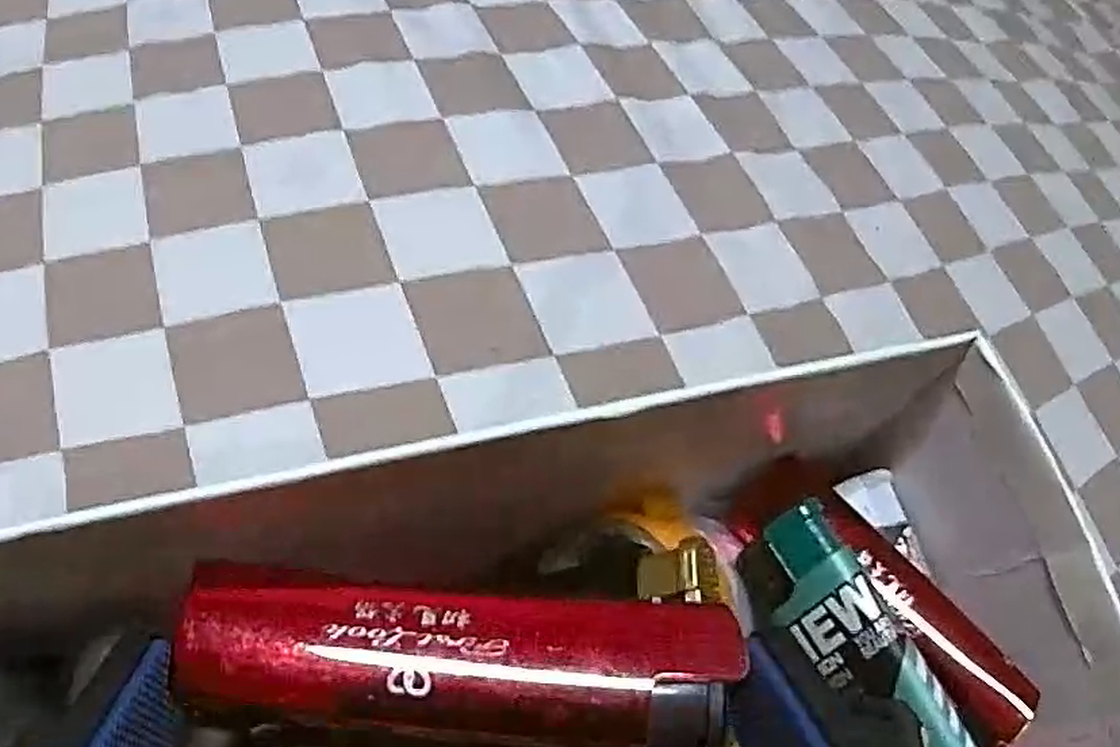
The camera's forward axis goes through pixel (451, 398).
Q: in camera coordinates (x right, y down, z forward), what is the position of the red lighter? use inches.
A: (0.1, 1.3, 4.3)
